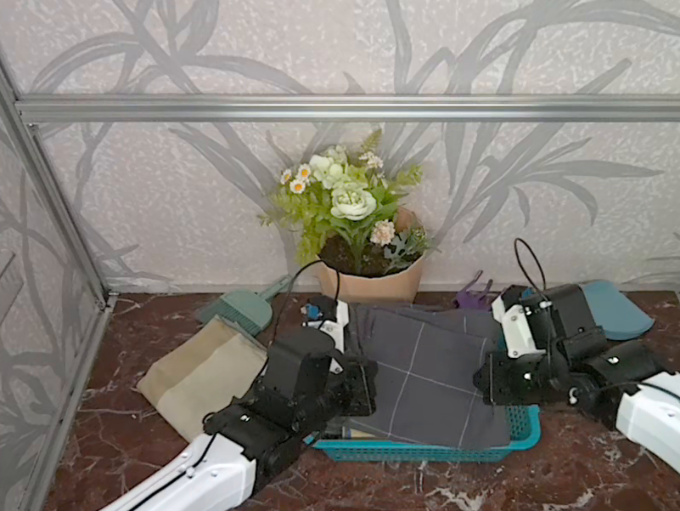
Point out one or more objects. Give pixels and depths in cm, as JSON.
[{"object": "artificial flowering plant", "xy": [341, 206], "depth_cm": 91.3}]
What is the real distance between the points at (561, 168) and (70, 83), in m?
0.801
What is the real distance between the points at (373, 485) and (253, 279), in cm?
52.0
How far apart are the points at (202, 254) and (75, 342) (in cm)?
29.5
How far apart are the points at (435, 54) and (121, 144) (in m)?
0.525
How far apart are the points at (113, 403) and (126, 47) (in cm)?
56.4
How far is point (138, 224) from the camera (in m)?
1.157
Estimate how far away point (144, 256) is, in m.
1.217
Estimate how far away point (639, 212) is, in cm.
115.4
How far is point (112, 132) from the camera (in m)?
1.011
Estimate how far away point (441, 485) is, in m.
0.969
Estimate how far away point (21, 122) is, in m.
0.956
